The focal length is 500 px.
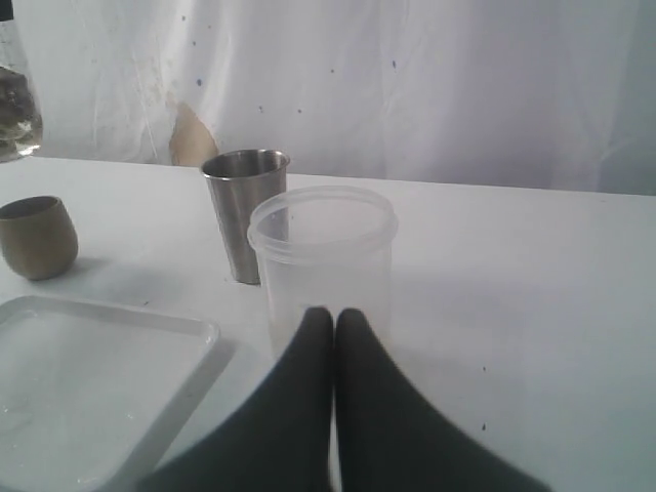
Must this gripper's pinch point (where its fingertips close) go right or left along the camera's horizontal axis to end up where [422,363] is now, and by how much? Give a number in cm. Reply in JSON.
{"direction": "right", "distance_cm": 7.5}

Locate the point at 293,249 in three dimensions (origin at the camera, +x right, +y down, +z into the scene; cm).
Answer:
(-2.0, 1.5, 30.7)

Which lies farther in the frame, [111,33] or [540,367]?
[111,33]

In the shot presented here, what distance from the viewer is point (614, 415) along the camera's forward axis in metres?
0.346

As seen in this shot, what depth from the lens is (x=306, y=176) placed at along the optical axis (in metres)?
0.859

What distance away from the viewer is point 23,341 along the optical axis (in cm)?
46.5

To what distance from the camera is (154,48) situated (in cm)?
89.1

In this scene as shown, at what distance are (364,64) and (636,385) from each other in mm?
566

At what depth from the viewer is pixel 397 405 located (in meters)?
0.077

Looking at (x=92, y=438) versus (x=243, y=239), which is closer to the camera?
(x=92, y=438)

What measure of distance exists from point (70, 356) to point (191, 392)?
0.129 meters

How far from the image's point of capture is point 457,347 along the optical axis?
1.382 feet

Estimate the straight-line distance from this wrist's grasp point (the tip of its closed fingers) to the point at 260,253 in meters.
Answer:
0.207

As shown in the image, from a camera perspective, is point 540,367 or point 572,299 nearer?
point 540,367

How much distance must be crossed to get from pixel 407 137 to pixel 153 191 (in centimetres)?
42.2

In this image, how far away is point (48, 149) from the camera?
3.524ft

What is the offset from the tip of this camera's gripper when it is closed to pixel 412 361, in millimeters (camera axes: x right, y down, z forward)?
(68, 76, 289)

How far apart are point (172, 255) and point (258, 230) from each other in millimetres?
306

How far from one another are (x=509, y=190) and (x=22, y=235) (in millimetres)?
625

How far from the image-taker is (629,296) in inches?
18.63

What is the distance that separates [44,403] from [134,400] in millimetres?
70

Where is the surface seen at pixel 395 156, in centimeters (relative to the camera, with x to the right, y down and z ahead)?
(11.1, -11.3, 82.1)

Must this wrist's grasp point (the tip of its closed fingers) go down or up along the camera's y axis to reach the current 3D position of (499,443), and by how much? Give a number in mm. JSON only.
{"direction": "down", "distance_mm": 108}

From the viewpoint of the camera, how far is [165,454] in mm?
340

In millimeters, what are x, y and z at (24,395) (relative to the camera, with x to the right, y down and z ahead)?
(-238, 133, 400)

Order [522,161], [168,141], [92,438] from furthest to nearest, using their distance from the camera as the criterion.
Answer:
[168,141], [522,161], [92,438]

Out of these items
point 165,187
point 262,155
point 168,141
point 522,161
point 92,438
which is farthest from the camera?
point 168,141
